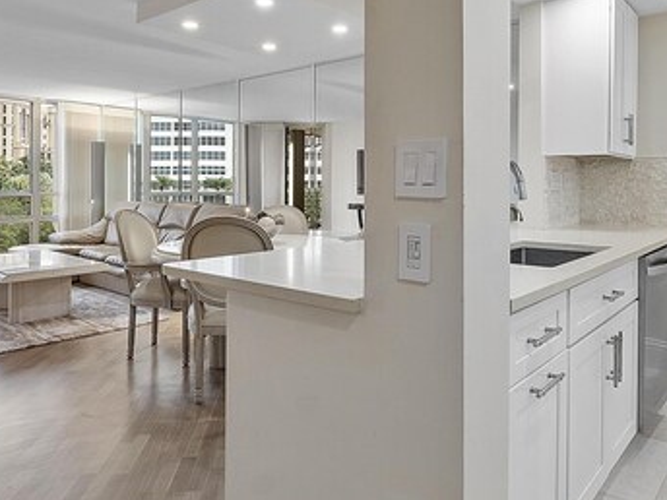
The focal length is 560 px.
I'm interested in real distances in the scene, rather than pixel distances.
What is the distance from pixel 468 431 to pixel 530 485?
50 cm

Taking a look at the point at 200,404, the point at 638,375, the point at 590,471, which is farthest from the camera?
the point at 200,404

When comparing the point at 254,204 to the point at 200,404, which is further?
the point at 254,204

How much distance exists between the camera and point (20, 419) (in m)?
2.91

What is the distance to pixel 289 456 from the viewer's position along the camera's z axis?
1.52 metres

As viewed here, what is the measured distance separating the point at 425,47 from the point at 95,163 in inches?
326

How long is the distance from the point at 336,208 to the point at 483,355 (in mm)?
4268

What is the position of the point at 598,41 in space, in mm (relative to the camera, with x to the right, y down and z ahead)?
(1487, -1174, 3015)

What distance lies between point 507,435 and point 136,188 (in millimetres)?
7698

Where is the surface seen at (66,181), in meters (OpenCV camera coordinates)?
(-3.93, -1.05, 8.32)

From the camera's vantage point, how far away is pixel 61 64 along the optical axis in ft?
18.6

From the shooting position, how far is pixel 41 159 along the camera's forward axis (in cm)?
812

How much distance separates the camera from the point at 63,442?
266 centimetres

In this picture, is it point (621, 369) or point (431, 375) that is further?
point (621, 369)

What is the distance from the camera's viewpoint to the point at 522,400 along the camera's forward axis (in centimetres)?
142

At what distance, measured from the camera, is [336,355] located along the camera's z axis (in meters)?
1.36

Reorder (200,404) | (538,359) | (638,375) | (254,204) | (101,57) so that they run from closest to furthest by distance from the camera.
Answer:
1. (538,359)
2. (638,375)
3. (200,404)
4. (101,57)
5. (254,204)

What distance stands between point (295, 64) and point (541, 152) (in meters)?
2.81

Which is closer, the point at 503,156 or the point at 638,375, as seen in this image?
the point at 503,156

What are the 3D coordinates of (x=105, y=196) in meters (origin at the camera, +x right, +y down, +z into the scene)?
(-3.39, -0.83, 8.41)

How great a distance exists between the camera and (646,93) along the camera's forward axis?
3.45 metres

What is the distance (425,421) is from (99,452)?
6.20 feet

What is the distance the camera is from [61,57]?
530 centimetres
